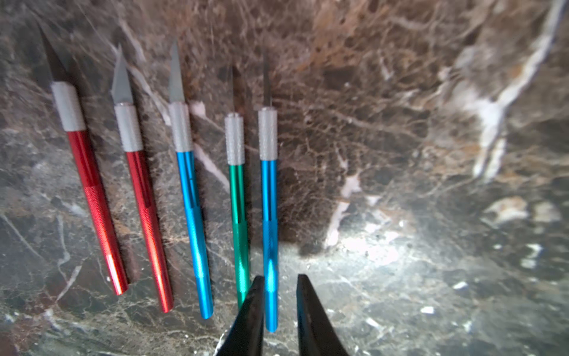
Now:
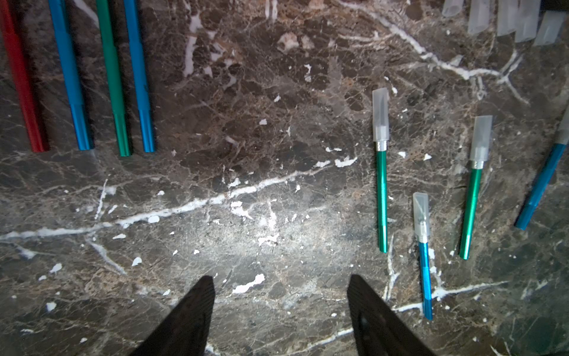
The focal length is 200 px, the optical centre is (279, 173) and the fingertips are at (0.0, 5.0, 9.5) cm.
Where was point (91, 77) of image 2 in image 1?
[215, 242]
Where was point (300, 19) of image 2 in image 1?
[544, 176]
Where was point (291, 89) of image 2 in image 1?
[489, 275]
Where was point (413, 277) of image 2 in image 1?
out of view
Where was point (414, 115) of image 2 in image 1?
out of view
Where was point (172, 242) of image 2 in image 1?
out of view
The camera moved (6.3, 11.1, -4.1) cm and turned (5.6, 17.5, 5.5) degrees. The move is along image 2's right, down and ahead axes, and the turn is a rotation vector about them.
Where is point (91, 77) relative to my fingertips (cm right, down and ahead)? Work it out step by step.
Match in image 1: (215, 242)
Lens distortion: small
Corrected for the turn = (215, 242) rotated by (-5.6, -17.5, -5.5) degrees = (143, 289)
Shift in y = 289 - 77 = 212 px
Pixels from centre = 289 - 173 = 116 px
Depth = (focal length * move down - pixels from centre * move ahead) / shift = (200 * 11.1 - 116 * (-4.1)) / 212 = (2220 - (-475.6)) / 212 = 2695.6 / 212 = 12.7 cm
Right of the camera: about -12.0 cm
Down from the camera: about -5.7 cm
From the fingertips = (right, down, depth) - fingertips = (-12.0, -5.7, 12.7) - (0.0, 5.0, 9.5) = (-12.0, -10.7, 3.2) cm
Between the fingers? no
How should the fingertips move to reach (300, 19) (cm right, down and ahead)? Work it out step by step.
Match in image 1: (544, 176)
Lens distortion: small
Corrected for the turn = (544, 176) rotated by (-5.6, -17.5, -5.5) degrees = (422, 176)
Shift in y = 176 - 19 = 157 px
Pixels from centre = 176 - 173 = 3 px
Depth = (focal length * move down - pixels from centre * move ahead) / shift = (200 * 11.1 - 3 * (-4.1)) / 157 = (2220 - (-12.3)) / 157 = 2232.3 / 157 = 14.2 cm
Right of the camera: about 1.5 cm
Down from the camera: about -10.2 cm
From the fingertips = (right, down, depth) - fingertips = (1.5, -10.2, 14.2) - (0.0, 5.0, 9.5) = (1.5, -15.2, 4.7) cm
Between the fingers? no
